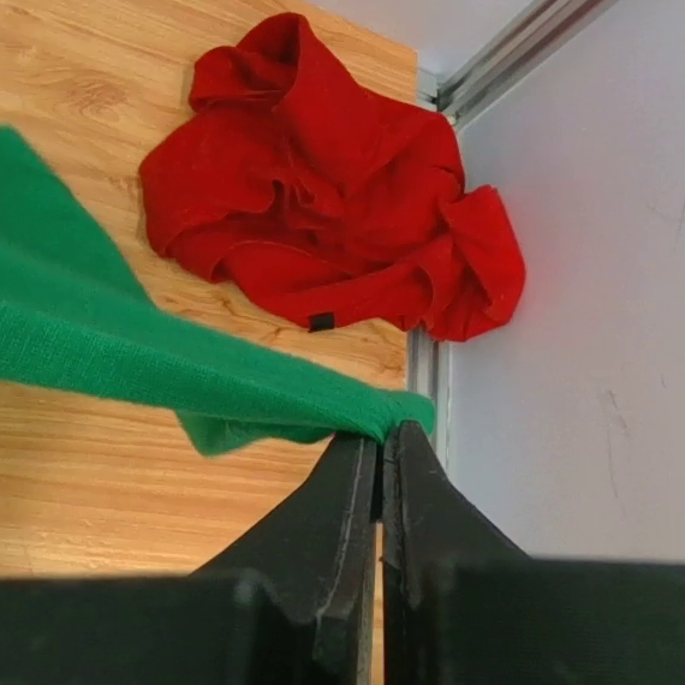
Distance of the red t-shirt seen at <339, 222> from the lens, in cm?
It's 50.9 centimetres away.
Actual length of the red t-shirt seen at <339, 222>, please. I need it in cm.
That's around 26.0 centimetres.
